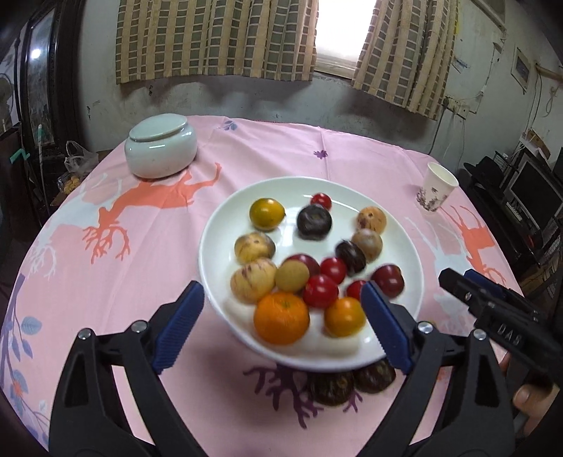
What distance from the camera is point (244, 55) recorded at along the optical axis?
60.3cm

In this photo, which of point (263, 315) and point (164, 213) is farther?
point (164, 213)

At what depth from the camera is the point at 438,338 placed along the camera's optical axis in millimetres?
57

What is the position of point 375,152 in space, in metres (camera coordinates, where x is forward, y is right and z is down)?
(0.481, 0.233, -0.175)

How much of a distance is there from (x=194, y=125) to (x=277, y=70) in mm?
463

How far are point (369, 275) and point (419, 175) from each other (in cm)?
35.6

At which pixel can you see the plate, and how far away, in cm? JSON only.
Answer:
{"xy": [225, 225], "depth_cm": 24.7}

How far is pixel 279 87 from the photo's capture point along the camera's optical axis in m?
0.823

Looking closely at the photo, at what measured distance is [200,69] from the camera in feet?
2.288

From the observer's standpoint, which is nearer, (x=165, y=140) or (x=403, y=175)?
(x=165, y=140)

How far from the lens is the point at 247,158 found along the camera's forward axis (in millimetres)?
376

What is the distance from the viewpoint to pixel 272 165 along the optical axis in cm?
36.7

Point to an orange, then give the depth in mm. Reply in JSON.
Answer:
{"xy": [282, 318], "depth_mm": 154}

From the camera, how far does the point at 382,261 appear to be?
256 mm

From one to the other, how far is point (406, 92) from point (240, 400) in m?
1.012

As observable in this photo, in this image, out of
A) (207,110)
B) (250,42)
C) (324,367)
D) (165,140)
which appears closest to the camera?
(324,367)

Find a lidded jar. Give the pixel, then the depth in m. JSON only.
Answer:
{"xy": [161, 146], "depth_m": 0.287}

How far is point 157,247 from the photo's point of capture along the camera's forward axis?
22.9 cm

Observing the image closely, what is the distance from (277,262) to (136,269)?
165 millimetres

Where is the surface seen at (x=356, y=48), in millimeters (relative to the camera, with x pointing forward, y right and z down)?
(690, 336, -782)
